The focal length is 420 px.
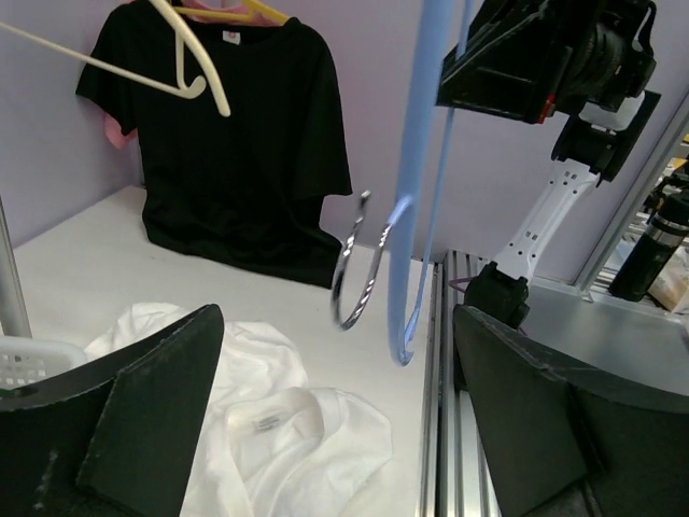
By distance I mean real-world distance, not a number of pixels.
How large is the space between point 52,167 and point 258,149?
1.218ft

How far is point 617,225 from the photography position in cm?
82.2

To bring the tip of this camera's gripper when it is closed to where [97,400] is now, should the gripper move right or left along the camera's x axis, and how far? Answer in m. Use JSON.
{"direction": "left", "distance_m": 0.042}

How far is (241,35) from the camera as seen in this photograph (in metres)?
0.65

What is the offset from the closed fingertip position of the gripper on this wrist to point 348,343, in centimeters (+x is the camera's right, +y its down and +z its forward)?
(0.5, 10.5, 50.0)

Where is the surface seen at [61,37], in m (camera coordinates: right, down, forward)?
(-0.468, -0.370, 0.683)

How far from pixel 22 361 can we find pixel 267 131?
46.4 centimetres

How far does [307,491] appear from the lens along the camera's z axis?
39.7cm

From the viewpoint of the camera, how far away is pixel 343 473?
0.42 m

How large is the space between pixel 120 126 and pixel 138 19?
0.21m

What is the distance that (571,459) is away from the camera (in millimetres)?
75

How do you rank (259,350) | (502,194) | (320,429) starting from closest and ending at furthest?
1. (320,429)
2. (259,350)
3. (502,194)

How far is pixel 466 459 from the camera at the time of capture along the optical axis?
51.5cm

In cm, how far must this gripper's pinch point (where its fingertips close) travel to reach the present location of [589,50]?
27.5

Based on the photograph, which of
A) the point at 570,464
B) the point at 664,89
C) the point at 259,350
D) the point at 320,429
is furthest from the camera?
the point at 664,89

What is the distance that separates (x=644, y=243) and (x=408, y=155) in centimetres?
91.0

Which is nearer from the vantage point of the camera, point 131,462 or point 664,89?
point 131,462

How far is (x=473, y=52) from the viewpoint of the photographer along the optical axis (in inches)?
9.75

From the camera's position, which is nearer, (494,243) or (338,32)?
(338,32)

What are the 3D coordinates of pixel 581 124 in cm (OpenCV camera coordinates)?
(32.4, -19.0, 57.2)

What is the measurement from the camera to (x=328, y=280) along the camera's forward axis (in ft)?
2.48

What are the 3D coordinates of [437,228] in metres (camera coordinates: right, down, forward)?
(0.204, -0.075, 0.940)

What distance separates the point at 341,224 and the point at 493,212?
1.103 feet

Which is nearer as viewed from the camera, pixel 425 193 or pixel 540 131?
pixel 540 131

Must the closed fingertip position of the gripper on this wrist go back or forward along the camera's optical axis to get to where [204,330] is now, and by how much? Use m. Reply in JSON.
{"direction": "back", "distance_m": 0.022}

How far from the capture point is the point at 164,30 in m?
0.68

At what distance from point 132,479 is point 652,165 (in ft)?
3.04
